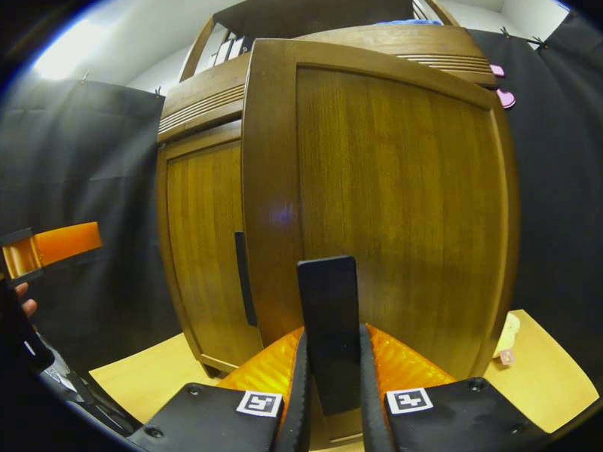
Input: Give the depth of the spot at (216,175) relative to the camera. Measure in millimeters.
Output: ~347 mm
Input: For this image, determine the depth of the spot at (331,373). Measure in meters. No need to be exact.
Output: ~0.11 m
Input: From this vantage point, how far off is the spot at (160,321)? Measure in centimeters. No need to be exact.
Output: ~108 cm
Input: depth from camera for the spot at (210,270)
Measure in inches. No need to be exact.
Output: ~15 in
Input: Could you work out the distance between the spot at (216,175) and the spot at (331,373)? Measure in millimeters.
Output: ~330 mm
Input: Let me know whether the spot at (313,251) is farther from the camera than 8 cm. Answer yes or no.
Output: yes
